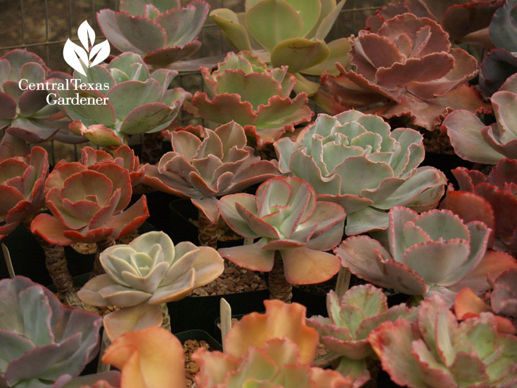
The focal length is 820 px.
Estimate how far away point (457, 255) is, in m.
0.79
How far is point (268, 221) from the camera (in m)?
0.84
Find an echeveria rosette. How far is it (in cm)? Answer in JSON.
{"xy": [362, 167], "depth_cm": 89.0}
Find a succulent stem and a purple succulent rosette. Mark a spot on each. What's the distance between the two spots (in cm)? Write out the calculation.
Succulent stem: at (279, 281), depth: about 89.7 cm
Purple succulent rosette: at (408, 73), depth: about 106.3 cm
Offset in the image plane: about 30.5 cm
Depth offset = 106.3 - 89.7 = 16.6 cm
Distance = sqrt(offset in the image plane^2 + depth offset^2) = sqrt(30.5^2 + 16.6^2) = 34.7 cm
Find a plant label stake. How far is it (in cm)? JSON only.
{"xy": [225, 319], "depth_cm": 80.0}
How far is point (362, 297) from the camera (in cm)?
77.9
